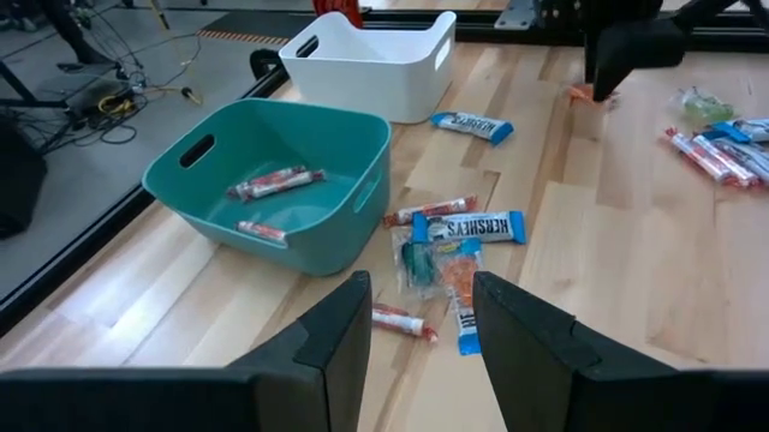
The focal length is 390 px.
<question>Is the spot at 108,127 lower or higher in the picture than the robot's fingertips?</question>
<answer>In the picture, the spot at 108,127 appears higher than the robot's fingertips.</answer>
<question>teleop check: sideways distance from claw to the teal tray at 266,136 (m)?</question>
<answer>I'd say 0.144 m left.</answer>
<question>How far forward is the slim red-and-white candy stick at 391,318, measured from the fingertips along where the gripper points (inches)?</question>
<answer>Roughly 5.8 in.</answer>
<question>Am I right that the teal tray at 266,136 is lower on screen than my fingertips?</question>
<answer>No.</answer>
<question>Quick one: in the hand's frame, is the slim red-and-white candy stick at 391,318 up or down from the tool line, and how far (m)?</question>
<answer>Move the gripper 0.110 m down.</answer>
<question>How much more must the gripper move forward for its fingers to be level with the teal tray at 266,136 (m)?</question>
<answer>0.331 m or so.</answer>
